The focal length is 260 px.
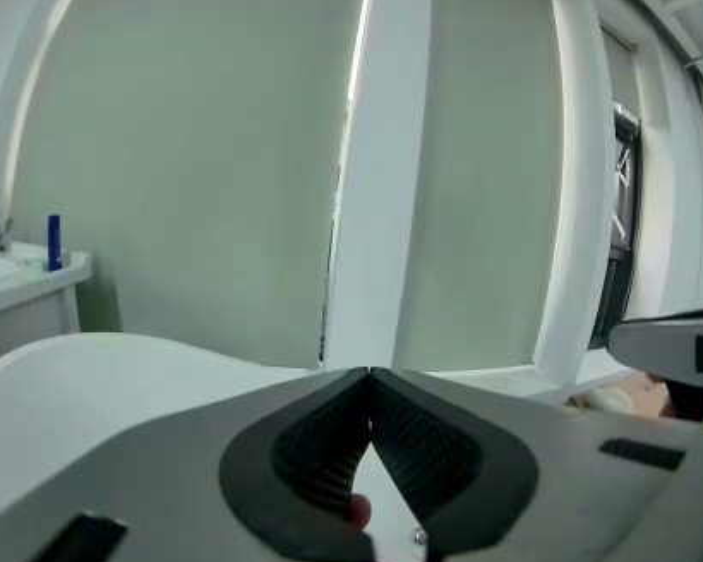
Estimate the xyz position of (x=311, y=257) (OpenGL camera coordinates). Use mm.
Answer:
(-135, 76, -863)

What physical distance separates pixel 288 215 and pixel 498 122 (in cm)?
89.8

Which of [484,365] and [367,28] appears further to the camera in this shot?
[484,365]

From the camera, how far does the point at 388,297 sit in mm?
774

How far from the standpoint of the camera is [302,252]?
2.808 ft

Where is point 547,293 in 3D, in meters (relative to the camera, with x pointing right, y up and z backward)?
(0.912, -0.085, -1.034)

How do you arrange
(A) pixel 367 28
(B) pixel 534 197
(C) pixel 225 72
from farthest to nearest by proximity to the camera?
(B) pixel 534 197 → (C) pixel 225 72 → (A) pixel 367 28

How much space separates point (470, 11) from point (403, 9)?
43.8 cm

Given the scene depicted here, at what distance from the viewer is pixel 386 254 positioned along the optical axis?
2.448ft

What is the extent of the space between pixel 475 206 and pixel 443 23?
788 millimetres

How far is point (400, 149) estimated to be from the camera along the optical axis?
2.252 feet

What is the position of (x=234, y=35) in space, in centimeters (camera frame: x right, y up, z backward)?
(-44.5, 86.2, -64.7)

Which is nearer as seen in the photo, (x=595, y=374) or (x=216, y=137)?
(x=216, y=137)

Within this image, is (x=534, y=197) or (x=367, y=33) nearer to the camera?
(x=367, y=33)

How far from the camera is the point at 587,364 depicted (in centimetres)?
109.7

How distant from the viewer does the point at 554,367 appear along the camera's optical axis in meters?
0.982

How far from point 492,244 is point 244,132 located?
100.9 centimetres

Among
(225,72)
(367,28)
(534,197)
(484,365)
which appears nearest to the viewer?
(367,28)

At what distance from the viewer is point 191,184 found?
2.510ft

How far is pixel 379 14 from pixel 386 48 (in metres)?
0.146

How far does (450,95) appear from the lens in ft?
2.576

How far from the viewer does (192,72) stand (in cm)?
66.7

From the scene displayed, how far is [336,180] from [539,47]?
47.83 inches
